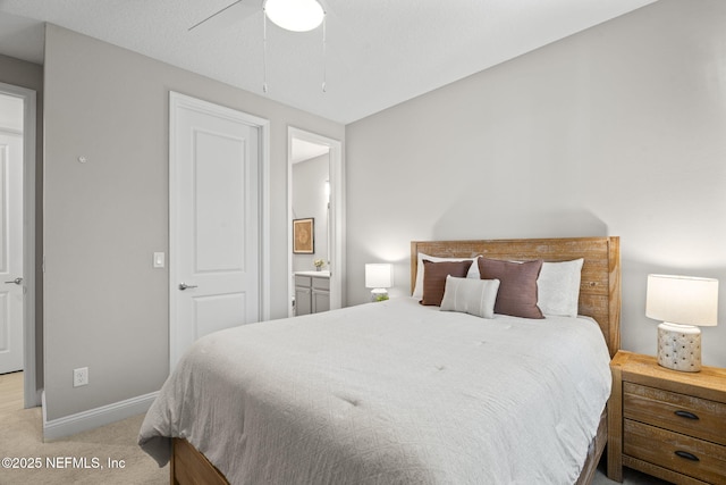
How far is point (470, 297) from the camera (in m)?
2.20
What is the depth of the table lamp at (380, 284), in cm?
345.9
